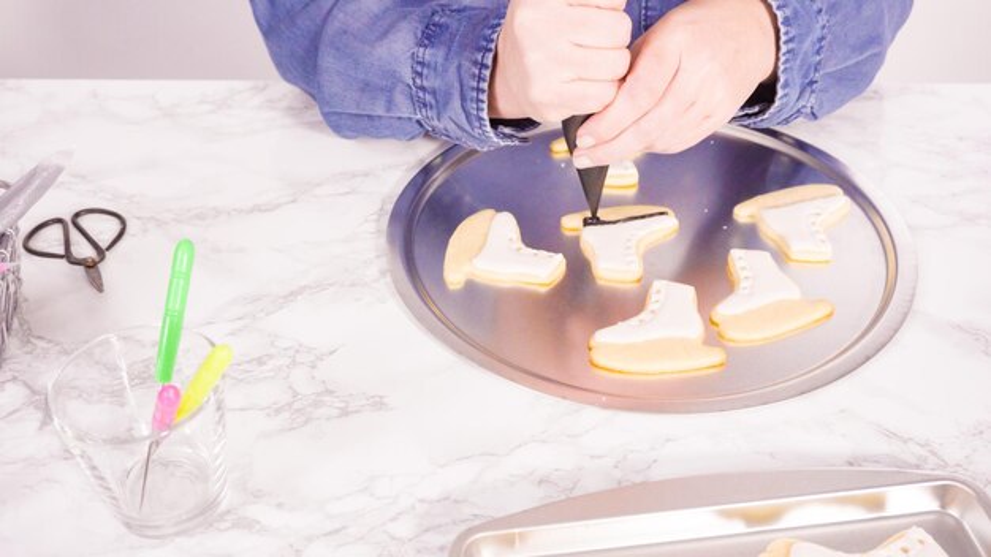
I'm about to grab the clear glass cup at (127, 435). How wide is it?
0.091 meters

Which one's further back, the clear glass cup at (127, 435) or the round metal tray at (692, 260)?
The round metal tray

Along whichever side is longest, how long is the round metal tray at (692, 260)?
0.339 meters

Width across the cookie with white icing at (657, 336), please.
0.072 meters

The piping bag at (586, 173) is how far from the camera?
1.129 meters

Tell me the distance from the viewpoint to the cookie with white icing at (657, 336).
1.047 meters

